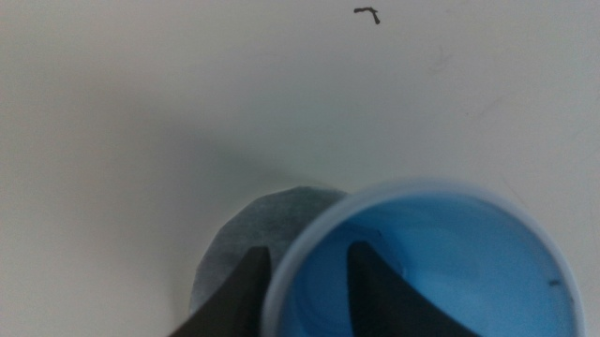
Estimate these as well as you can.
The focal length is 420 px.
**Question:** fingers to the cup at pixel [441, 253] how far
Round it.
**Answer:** Around 0.08 metres to the cup at pixel [441, 253].

